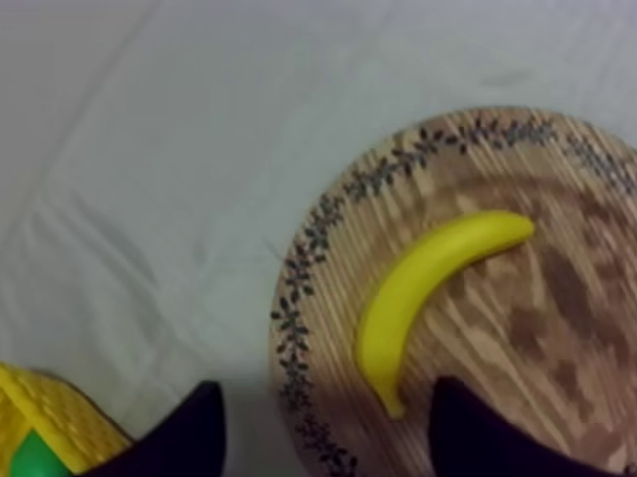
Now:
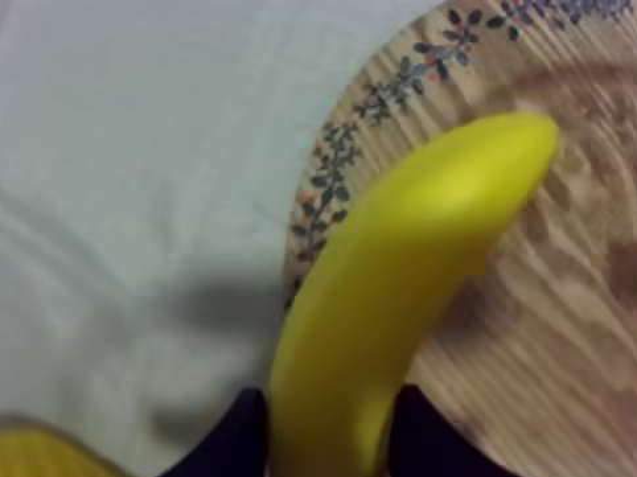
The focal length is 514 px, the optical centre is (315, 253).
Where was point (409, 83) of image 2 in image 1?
[383, 175]
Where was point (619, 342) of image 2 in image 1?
[513, 384]
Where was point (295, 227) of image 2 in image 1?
[289, 261]
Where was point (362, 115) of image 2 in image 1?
[348, 193]
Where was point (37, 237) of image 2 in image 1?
[102, 238]
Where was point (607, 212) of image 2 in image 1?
[513, 283]
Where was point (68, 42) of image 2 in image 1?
[155, 100]
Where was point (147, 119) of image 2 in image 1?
[203, 169]
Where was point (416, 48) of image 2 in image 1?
[393, 152]
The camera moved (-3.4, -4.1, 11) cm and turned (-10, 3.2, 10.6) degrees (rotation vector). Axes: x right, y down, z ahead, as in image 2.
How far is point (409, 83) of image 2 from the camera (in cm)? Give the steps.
Match in image 1: (383, 175)
Lens distortion: too large to triangulate
Depth: about 25.0 cm
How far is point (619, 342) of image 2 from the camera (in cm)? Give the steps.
Match in image 1: (513, 384)
Lens distortion: too large to triangulate
Depth: about 23.7 cm
